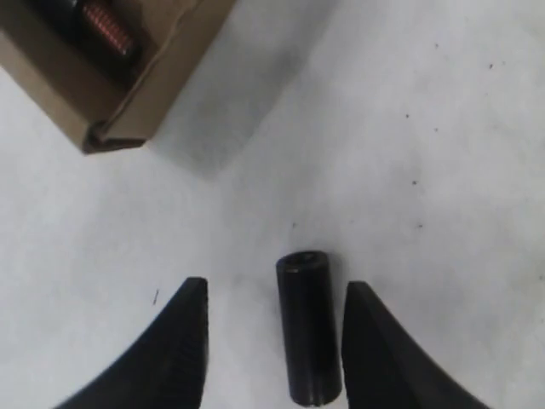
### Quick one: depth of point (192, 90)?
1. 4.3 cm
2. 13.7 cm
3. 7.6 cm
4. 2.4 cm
2

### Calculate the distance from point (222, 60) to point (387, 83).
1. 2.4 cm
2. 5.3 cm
2

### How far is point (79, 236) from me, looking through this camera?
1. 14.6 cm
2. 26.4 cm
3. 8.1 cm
1

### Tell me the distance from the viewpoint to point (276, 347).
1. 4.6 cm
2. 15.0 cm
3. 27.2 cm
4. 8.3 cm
2

